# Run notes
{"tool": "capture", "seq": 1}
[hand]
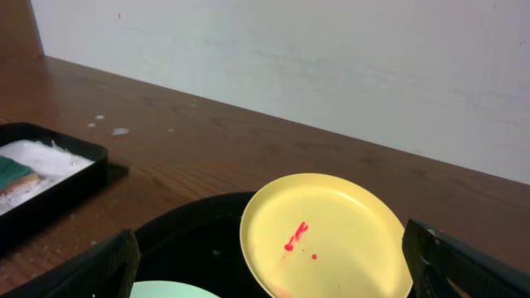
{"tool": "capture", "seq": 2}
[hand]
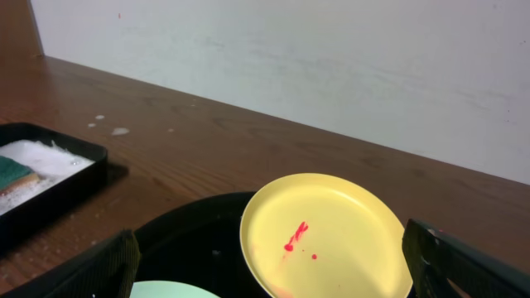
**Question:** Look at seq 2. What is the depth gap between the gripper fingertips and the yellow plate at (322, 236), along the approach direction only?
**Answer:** 16.8 centimetres

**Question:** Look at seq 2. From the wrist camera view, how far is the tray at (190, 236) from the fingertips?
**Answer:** 23.3 centimetres

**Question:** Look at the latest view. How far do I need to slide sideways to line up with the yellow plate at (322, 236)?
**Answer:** 6.8 centimetres right

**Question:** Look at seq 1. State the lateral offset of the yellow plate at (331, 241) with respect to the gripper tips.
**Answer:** 7.8 centimetres right

